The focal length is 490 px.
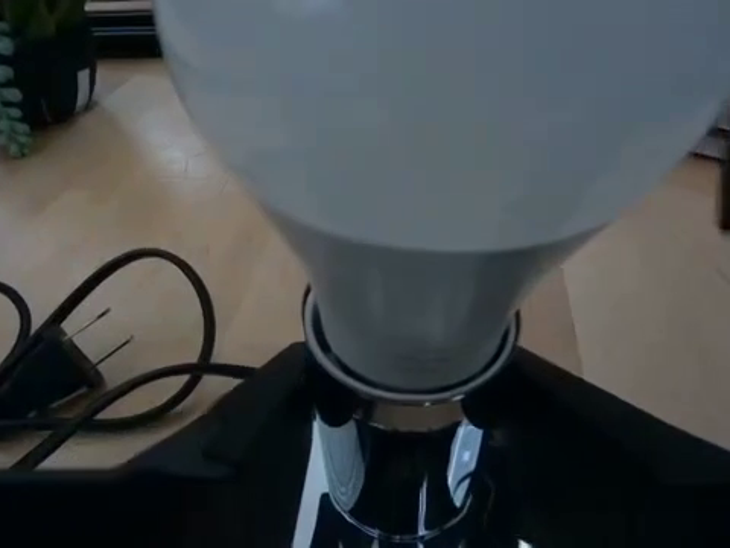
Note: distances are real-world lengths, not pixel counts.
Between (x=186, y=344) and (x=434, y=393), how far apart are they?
0.423 ft

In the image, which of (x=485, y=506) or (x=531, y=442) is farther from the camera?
(x=485, y=506)

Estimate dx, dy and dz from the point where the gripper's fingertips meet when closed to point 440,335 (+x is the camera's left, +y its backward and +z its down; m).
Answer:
(-0.003, 0.038, -0.011)

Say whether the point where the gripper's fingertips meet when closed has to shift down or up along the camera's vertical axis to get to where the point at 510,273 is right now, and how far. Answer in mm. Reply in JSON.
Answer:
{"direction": "up", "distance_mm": 20}

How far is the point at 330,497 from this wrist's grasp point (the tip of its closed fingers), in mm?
47

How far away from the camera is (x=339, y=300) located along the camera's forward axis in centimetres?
7.1

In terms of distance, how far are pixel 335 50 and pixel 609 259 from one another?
0.192 metres

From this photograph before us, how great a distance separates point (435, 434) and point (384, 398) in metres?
0.017

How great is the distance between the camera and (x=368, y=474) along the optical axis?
10.4 cm

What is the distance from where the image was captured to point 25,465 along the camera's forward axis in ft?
0.490

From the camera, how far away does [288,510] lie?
8.1cm

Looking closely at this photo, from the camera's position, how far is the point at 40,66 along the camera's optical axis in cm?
29.4

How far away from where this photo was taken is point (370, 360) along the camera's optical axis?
81 millimetres

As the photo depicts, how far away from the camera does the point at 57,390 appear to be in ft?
0.551

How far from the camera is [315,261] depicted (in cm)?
6.6

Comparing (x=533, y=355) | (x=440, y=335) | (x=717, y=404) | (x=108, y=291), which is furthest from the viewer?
(x=108, y=291)

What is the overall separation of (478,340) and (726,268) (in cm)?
18.1

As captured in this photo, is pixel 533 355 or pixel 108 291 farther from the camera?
pixel 108 291

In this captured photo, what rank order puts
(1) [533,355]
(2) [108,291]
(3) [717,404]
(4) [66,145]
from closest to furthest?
1. (1) [533,355]
2. (3) [717,404]
3. (2) [108,291]
4. (4) [66,145]

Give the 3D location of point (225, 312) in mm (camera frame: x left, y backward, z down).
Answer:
(56, -197, 16)

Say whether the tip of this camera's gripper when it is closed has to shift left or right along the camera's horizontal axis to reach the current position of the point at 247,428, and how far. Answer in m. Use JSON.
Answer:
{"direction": "left", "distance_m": 0.024}

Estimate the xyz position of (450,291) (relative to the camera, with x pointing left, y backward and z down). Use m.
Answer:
(-0.011, -0.061, 0.002)

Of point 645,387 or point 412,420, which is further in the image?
point 645,387

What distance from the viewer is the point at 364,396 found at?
8.6 cm

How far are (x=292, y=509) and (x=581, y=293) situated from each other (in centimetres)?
15.2

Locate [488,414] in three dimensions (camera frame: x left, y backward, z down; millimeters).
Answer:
(-24, -97, 28)

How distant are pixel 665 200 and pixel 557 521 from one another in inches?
8.24
